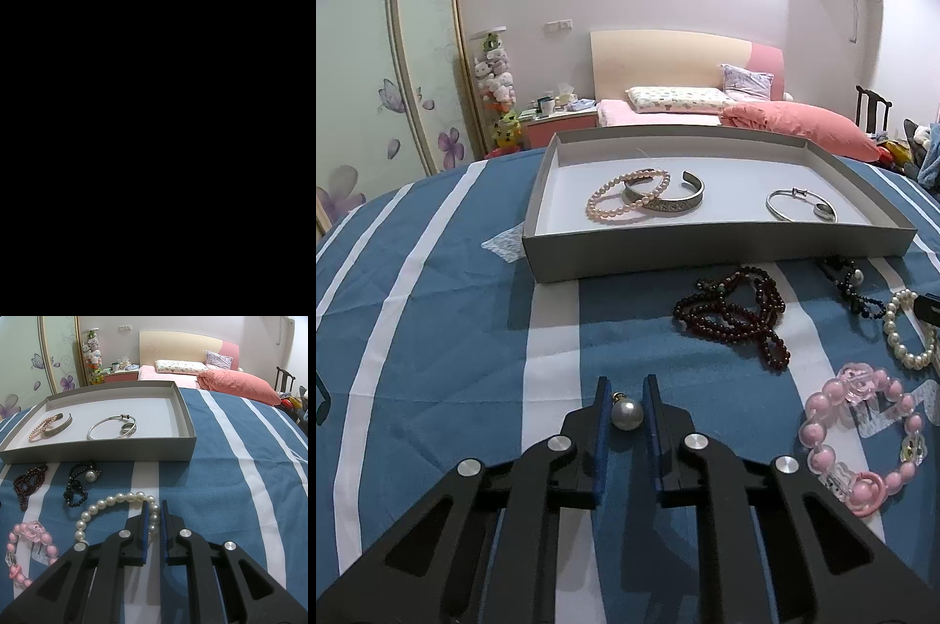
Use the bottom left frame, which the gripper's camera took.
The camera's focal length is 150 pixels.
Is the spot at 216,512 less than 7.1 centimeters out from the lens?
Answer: no
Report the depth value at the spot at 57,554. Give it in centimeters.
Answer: 9.2 centimeters
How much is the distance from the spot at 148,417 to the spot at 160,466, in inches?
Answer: 4.2 inches
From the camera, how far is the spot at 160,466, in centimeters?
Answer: 16.0 centimeters
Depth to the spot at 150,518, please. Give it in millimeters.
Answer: 122 millimeters
